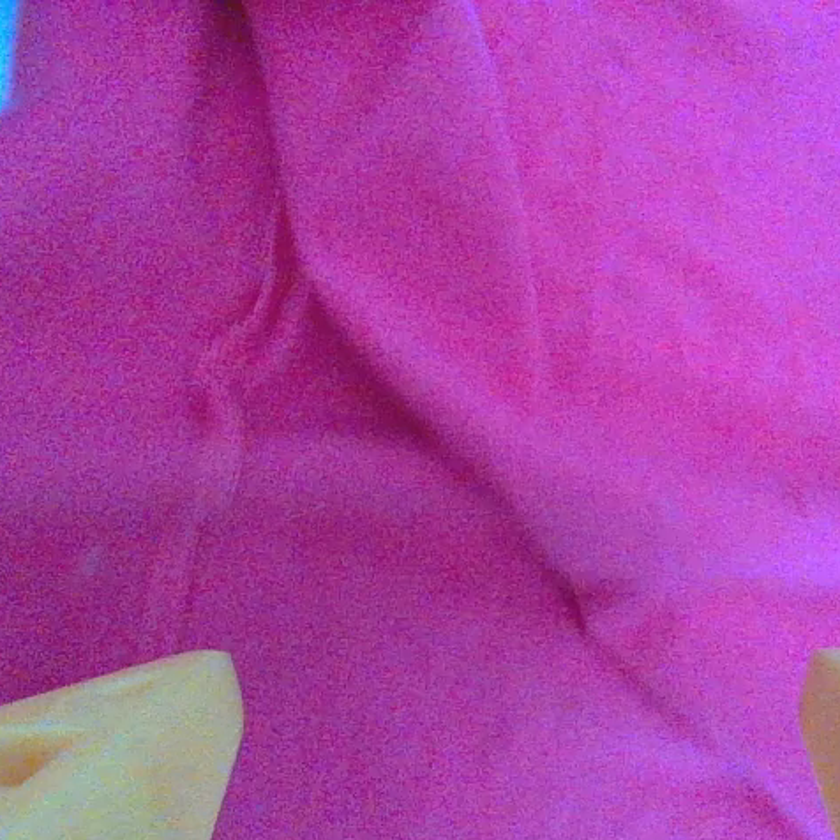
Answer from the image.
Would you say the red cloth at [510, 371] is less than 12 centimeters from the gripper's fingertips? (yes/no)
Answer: Yes.
